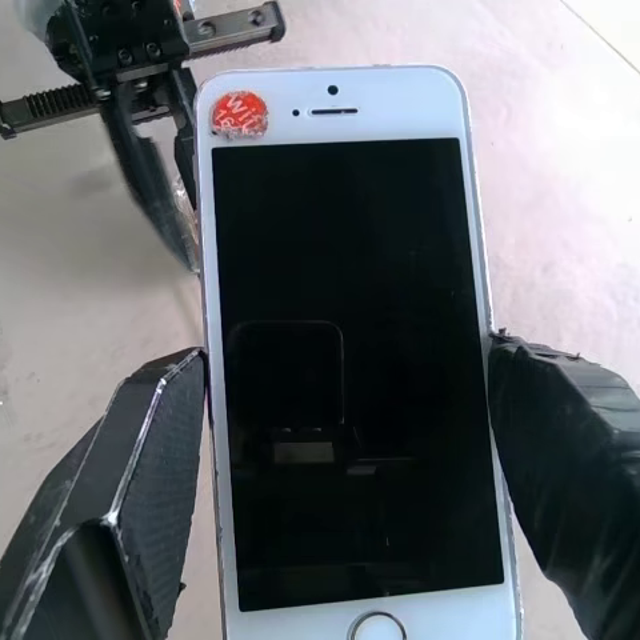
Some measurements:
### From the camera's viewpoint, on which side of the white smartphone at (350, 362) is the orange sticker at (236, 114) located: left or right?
left

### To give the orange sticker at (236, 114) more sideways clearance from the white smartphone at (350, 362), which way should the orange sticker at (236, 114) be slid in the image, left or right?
left

